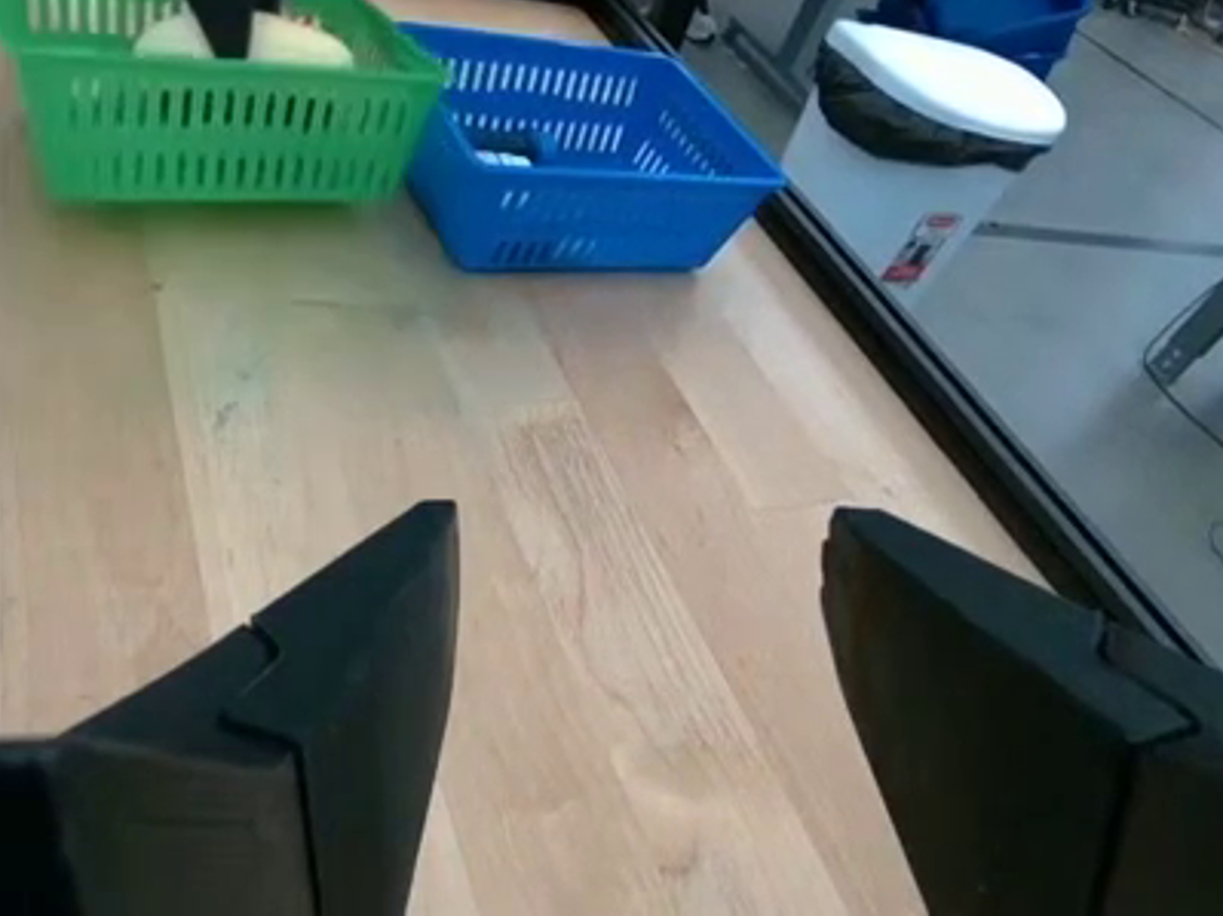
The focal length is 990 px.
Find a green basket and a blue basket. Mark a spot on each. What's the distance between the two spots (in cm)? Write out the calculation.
Green basket: pixel (157, 130), depth: about 33.0 cm
Blue basket: pixel (648, 179), depth: about 38.9 cm
Difference in the image plane: about 17.0 cm
Depth difference = 38.9 - 33.0 = 5.9 cm
Straight-line distance = sqrt(difference in the image plane^2 + depth difference^2) = sqrt(17.0^2 + 5.9^2) = 18.0 cm
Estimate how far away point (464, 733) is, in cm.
25.3
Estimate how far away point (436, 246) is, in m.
0.410
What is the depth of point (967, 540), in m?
0.374
